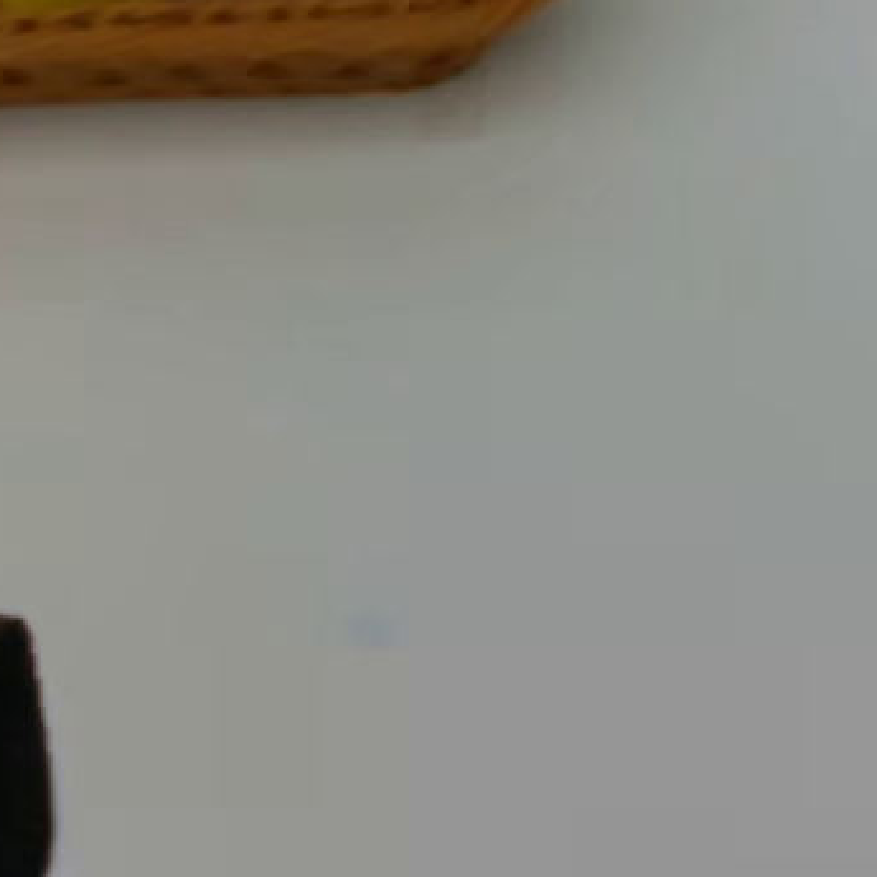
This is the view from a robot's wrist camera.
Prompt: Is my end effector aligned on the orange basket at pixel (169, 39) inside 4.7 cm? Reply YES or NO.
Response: NO

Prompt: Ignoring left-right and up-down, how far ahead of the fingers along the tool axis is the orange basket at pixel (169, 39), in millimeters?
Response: 305 mm

